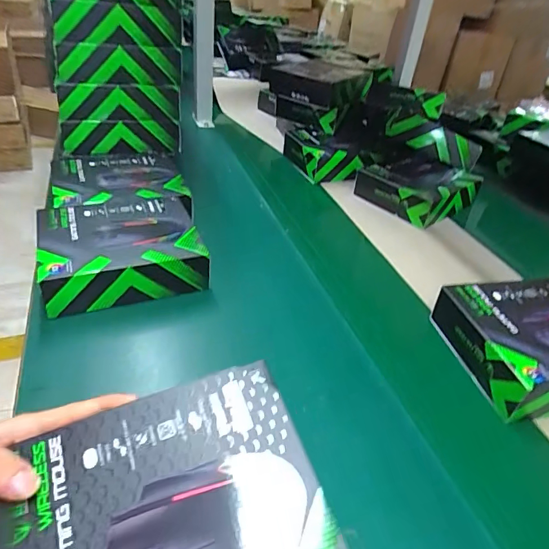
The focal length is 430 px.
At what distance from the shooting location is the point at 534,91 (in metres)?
2.33

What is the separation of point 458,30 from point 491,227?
1.59 meters

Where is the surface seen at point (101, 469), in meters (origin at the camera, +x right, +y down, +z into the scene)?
(-0.104, 0.117, 0.257)

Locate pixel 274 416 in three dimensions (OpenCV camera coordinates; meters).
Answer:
(0.000, 0.094, 0.284)

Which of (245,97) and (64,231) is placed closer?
(64,231)

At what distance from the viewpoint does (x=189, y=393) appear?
0.29m

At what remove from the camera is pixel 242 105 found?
1193 mm

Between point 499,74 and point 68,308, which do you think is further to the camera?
point 499,74

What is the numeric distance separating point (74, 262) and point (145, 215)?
0.411 feet

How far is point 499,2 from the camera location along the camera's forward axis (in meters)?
1.99

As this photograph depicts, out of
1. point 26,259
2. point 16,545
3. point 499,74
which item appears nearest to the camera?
point 16,545

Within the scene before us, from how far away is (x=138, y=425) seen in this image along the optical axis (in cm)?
27.3

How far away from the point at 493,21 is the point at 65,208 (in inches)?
90.22

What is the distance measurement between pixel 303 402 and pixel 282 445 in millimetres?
147

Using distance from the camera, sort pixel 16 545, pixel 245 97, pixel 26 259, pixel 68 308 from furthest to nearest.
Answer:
pixel 26 259, pixel 245 97, pixel 68 308, pixel 16 545

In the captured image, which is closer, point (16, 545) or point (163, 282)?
point (16, 545)

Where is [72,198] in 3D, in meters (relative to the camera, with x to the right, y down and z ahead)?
(-0.270, -0.102, 0.575)

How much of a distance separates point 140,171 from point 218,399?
1.580ft

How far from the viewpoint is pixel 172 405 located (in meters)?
0.28

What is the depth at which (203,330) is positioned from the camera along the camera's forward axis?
1.622 ft

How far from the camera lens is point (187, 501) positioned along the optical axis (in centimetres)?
25.1

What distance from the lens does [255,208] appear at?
2.443 ft

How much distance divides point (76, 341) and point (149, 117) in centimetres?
39.8
